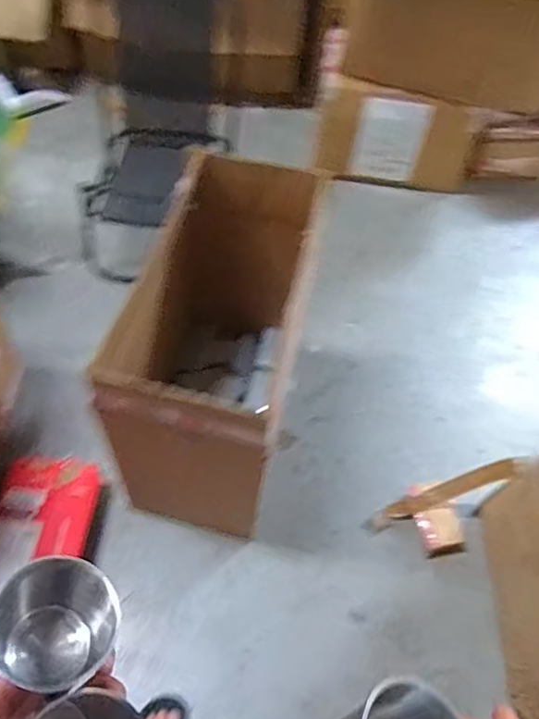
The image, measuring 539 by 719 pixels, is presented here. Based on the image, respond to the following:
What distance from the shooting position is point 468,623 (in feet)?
4.386

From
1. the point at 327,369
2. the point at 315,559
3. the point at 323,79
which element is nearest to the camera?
the point at 315,559

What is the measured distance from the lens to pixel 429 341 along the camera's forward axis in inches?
77.09

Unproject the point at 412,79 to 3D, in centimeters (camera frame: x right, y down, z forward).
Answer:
(50.6, -99.4, 206.1)

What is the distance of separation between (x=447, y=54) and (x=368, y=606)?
180.9 centimetres

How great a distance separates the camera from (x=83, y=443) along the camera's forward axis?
1576mm

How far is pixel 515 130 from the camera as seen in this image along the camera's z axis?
2.151 metres

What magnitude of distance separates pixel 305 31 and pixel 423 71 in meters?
0.569

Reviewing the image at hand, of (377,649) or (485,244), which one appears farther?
(485,244)

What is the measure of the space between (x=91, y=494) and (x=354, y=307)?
3.453ft

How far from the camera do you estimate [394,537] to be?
1487 mm

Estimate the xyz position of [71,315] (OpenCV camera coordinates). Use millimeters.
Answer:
(-724, -161, 2017)

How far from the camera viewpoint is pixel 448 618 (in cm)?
134.9

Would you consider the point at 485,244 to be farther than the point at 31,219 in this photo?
Yes

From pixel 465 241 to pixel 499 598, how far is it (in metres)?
1.297

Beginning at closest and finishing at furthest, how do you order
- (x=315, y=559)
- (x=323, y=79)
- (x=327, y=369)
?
1. (x=315, y=559)
2. (x=327, y=369)
3. (x=323, y=79)

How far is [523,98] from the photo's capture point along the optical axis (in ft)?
6.800

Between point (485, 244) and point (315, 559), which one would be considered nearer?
point (315, 559)

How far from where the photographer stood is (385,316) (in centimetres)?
195.9

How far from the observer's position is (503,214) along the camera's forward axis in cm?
223.3

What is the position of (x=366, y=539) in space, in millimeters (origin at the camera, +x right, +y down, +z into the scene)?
(253, 475, 1492)

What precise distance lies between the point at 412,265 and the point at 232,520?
115.0cm

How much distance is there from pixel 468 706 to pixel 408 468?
0.609 m
